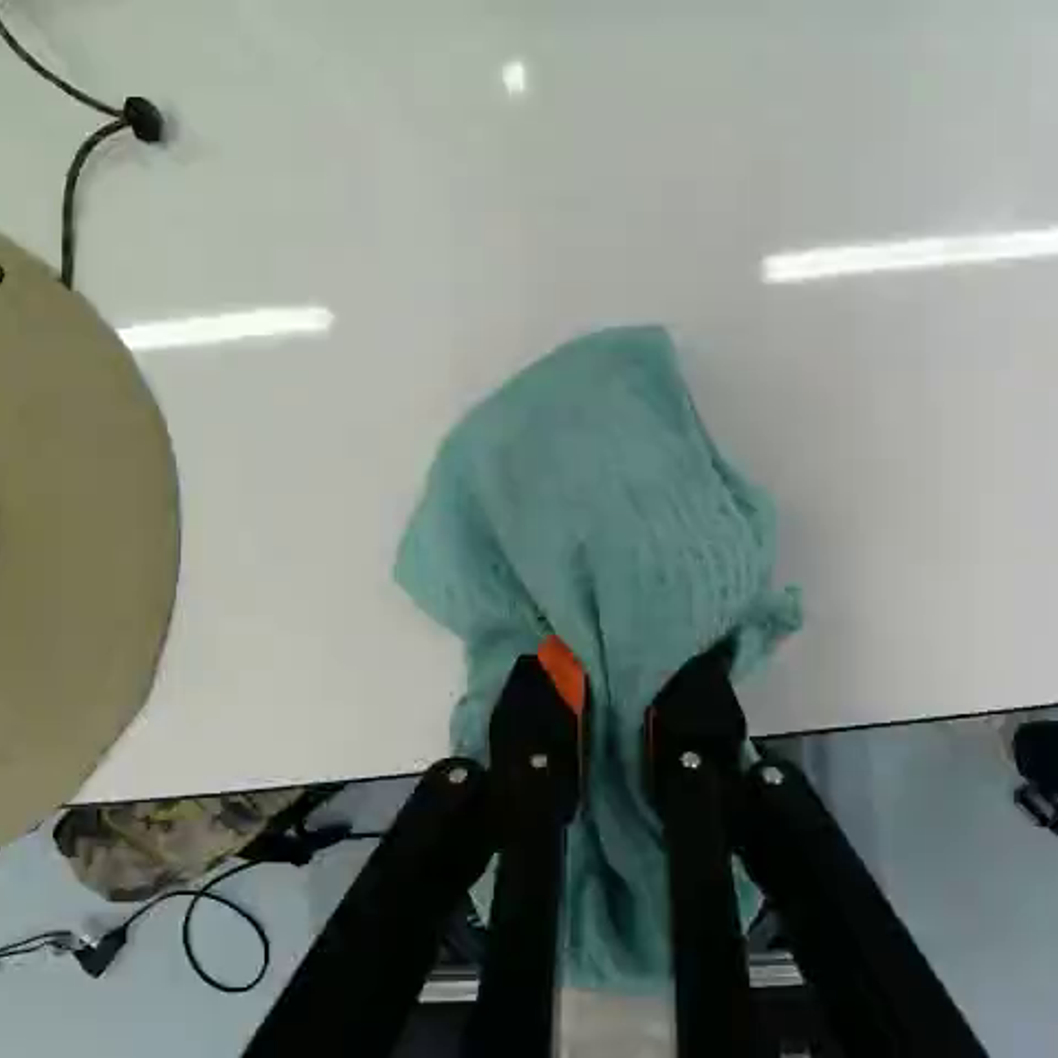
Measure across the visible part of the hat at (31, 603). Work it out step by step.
Actual size ≈ 28.2 cm
Edge pixels: (31, 256), (31, 825)
Size in the image = 825 - 256 = 569 px
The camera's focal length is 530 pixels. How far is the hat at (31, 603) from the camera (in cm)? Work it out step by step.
Depth = focal length · actual size / size in the image = 530 · 28.2 / 569 = 26.3 cm
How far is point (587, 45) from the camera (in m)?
0.240
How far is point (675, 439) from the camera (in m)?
0.158
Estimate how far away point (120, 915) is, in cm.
112.7
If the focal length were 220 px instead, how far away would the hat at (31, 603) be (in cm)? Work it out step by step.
Depth = focal length · actual size / size in the image = 220 · 28.2 / 569 = 10.9 cm
